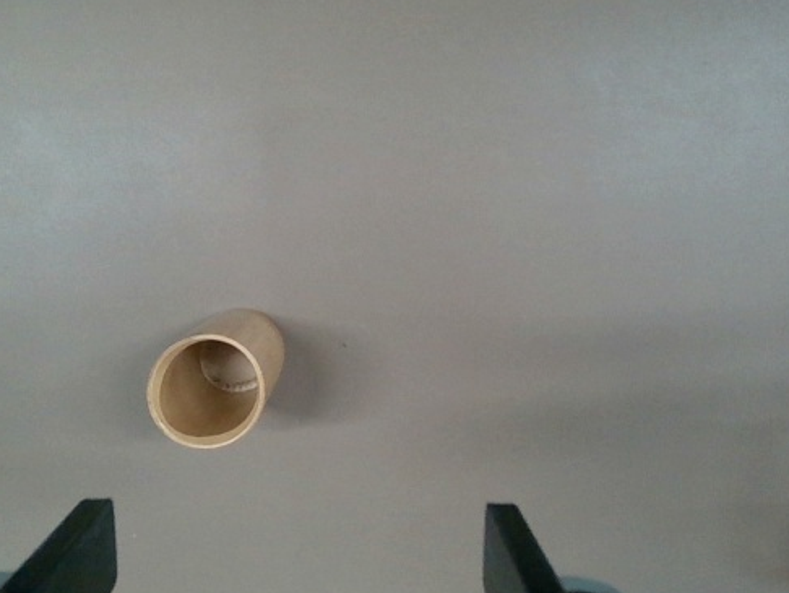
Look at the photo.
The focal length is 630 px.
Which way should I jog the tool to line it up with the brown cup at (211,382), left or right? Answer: Left
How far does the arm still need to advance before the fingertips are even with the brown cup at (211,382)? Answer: Around 37 cm
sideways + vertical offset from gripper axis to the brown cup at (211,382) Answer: 10 cm to the left; 6 cm down
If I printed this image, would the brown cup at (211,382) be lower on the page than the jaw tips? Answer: No
